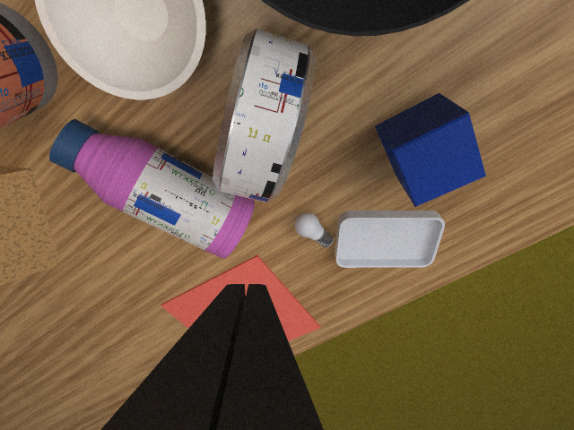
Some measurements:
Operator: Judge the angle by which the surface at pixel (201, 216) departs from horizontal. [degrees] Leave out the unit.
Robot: 26
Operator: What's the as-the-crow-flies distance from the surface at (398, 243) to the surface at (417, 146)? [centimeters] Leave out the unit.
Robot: 11.2
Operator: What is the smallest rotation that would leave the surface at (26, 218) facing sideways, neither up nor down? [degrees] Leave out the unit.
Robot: 46
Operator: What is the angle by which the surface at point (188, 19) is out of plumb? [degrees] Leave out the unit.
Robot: 36
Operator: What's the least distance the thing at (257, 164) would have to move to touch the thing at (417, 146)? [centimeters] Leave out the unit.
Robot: 5.8
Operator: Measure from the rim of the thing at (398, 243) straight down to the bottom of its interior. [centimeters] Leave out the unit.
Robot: 0.8
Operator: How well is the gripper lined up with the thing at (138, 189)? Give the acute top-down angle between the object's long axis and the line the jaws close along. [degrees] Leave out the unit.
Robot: 34
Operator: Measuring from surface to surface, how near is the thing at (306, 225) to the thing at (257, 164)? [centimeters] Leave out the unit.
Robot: 5.1
